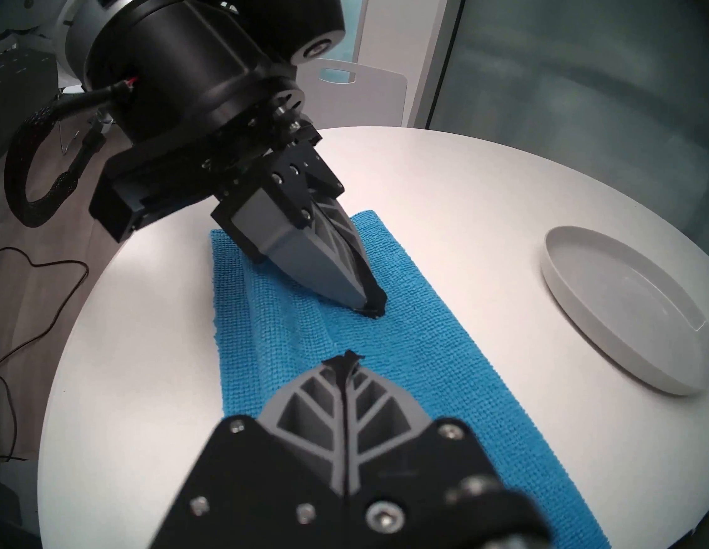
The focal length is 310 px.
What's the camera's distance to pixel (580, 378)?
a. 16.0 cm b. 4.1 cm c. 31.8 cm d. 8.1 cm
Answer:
a.
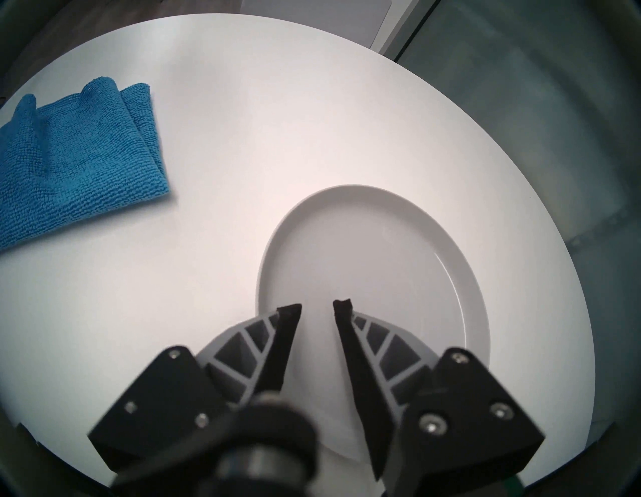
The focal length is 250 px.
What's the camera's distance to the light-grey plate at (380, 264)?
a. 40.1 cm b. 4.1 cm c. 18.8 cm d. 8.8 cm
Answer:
c.
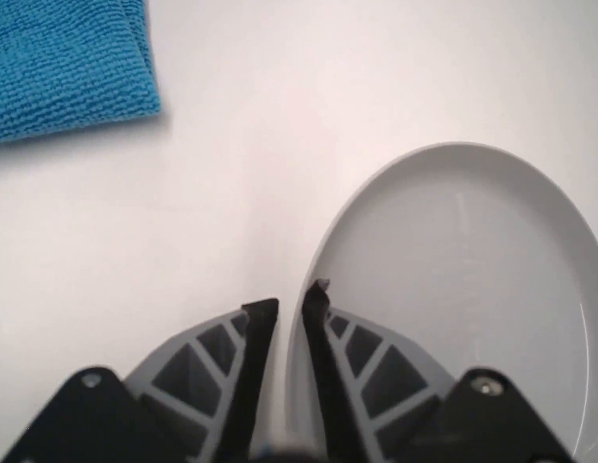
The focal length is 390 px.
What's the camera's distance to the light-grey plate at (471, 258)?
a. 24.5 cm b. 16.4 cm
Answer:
b.
